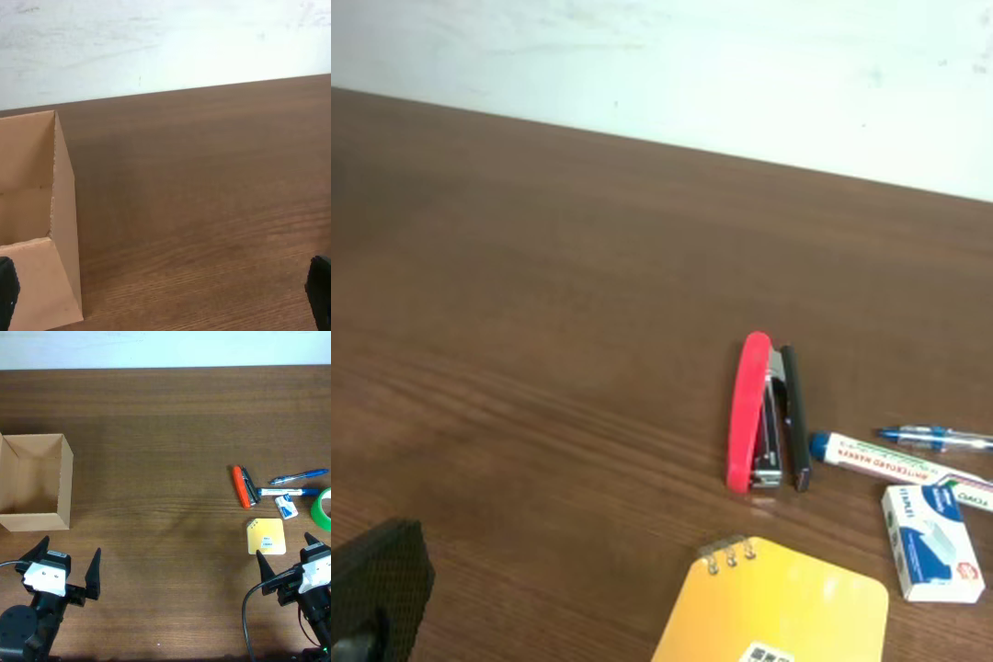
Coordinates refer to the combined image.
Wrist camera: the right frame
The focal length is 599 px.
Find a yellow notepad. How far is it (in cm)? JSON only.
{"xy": [775, 609], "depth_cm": 23.4}
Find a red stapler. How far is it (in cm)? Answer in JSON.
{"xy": [758, 415], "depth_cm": 31.0}
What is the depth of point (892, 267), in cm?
46.7
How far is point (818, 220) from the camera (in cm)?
52.6
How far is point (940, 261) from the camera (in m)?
0.478
